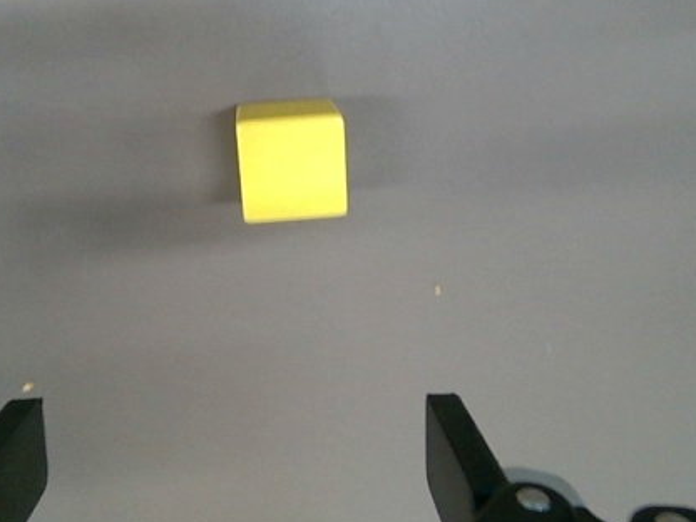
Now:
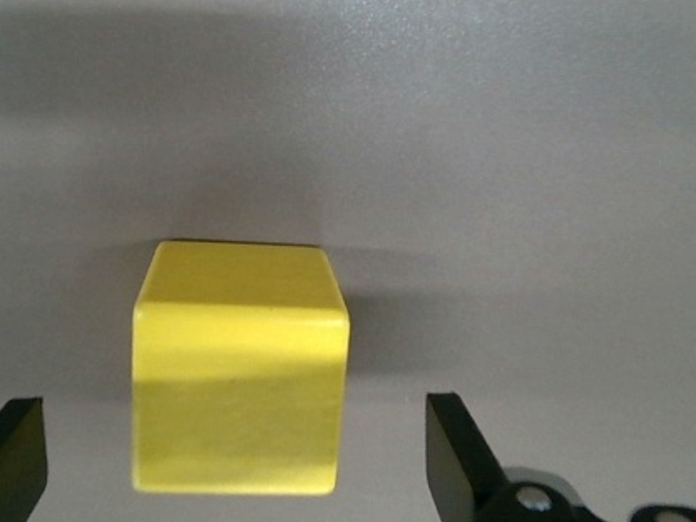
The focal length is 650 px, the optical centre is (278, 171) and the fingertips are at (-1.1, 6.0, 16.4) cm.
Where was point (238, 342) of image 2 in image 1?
[289, 134]
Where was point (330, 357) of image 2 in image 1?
[336, 137]
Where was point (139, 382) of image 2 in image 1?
[242, 161]
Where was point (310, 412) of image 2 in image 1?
[330, 166]
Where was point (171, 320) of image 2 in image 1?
[254, 128]
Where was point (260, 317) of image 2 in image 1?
[298, 120]
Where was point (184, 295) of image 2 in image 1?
[259, 116]
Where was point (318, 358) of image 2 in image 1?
[330, 138]
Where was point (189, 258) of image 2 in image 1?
[256, 105]
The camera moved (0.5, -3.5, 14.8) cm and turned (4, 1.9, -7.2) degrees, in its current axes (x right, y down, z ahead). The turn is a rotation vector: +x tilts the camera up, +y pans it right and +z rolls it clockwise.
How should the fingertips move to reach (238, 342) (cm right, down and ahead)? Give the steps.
Match in image 1: (289, 134)
Lens distortion: small
Corrected for the turn = (289, 134) rotated by (-4, -1.9, 7.2) degrees = (269, 180)
Shift in y = 180 − 342 = -162 px
Pixels from centre = 180 − 171 = 9 px
Depth = (focal length × move down − pixels from centre × move ahead) ÷ shift = (650 × (-3.5) − 9 × 14.8) ÷ (-162) = (-2275 − 133.2) ÷ (-162) = -2408.2 ÷ (-162) = 14.9 cm
Right of the camera = (x − centre x) × depth ÷ focal length = (238 − 278) × 14.9 ÷ 650 = -0.9 cm
Down from the camera = (y − centre y) × depth ÷ focal length = (342 − 171) × 14.9 ÷ 650 = 3.9 cm
Offset = (right, down, depth) − fingertips = (-0.9, 3.9, 14.9) − (-1.1, 6.0, 16.4) = (0.2, -2.1, -1.5) cm
Between the fingers? no
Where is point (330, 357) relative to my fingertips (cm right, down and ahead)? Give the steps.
Match in image 1: (336, 137)
Lens distortion: small
Corrected for the turn = (336, 137) rotated by (-4, -1.9, 7.2) degrees = (315, 188)
Shift in y = 188 − 357 = -169 px
Pixels from centre = 188 − 171 = 17 px
Depth = (focal length × move down − pixels from centre × move ahead) ÷ shift = (650 × (-3.5) − 17 × 14.8) ÷ (-169) = (-2275 − 251.6) ÷ (-169) = -2526.6 ÷ (-169) = 15.0 cm
Right of the camera = (x − centre x) × depth ÷ focal length = (330 − 278) × 15.0 ÷ 650 = 1.2 cm
Down from the camera = (y − centre y) × depth ÷ focal length = (357 − 171) × 15.0 ÷ 650 = 4.3 cm
Offset = (right, down, depth) − fingertips = (1.2, 4.3, 15.0) − (-1.1, 6.0, 16.4) = (2.3, -1.7, -1.4) cm
Between the fingers? maybe
